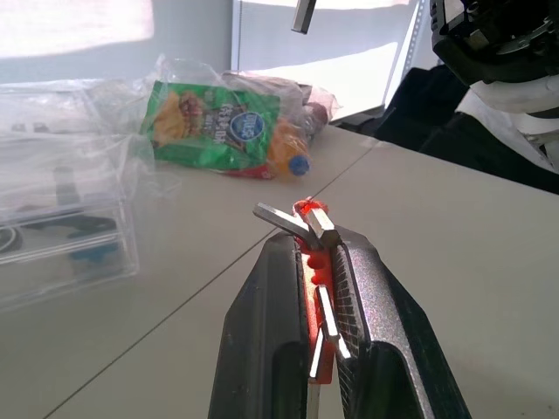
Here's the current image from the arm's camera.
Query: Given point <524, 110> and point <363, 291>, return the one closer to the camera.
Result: point <363, 291>
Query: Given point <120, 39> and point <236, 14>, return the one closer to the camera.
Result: point <120, 39>
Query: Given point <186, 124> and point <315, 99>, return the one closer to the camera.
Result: point <186, 124>
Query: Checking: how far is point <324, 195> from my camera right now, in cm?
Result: 49.3
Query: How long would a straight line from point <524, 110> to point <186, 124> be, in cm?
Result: 47.1
